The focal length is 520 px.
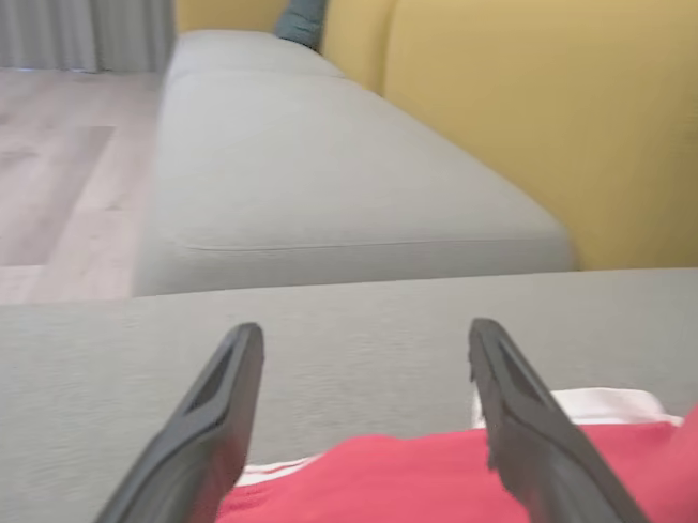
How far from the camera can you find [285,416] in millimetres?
286

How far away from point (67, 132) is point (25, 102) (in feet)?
1.938

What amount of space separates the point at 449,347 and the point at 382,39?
1.460 m

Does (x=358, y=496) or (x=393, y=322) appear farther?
(x=393, y=322)

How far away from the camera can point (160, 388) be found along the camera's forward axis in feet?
0.994

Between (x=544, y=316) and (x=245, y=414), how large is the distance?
1.183 feet

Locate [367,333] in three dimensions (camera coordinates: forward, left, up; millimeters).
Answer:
(368, -13, -51)

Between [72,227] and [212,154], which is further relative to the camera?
[72,227]

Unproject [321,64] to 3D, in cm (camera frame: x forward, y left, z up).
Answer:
(182.8, 9.3, 67.3)

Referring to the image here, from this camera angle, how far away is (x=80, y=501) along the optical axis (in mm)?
231

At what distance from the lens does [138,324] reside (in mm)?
368

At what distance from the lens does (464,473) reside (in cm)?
22.0

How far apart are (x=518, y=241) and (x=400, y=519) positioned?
52.5 centimetres

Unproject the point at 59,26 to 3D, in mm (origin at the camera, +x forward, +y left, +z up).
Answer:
(3181, 1723, 1402)

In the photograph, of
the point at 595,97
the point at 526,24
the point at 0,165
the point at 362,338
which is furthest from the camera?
the point at 0,165

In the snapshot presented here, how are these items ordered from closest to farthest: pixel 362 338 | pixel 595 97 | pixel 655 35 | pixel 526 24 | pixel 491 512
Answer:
pixel 491 512
pixel 362 338
pixel 655 35
pixel 595 97
pixel 526 24

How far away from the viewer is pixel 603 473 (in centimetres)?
6.7

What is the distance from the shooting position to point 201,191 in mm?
660

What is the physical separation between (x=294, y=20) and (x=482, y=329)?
2461 mm

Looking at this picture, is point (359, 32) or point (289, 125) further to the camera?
point (359, 32)

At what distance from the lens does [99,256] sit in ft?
4.008

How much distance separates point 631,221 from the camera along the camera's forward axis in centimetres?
67.3

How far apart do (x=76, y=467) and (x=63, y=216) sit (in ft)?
4.330
